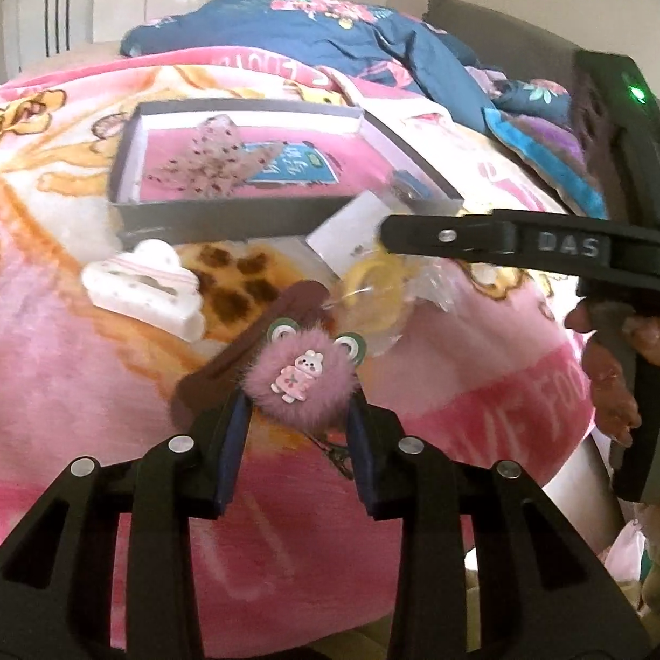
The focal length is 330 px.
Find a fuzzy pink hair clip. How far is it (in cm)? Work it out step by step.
Pixel: (301, 379)
Edges: (286, 424), (319, 327)
Apparent size = √((319 - 286)² + (424 - 327)²) = 102 px
Physical size ≈ 3.4 cm
Distance = focal length · physical size / apparent size = 330 · 3.4 / 102 = 11.0 cm
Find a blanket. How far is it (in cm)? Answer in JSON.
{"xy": [14, 240], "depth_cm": 19.3}
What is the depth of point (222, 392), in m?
0.145
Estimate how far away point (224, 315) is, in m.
0.190
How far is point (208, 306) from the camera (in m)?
0.192
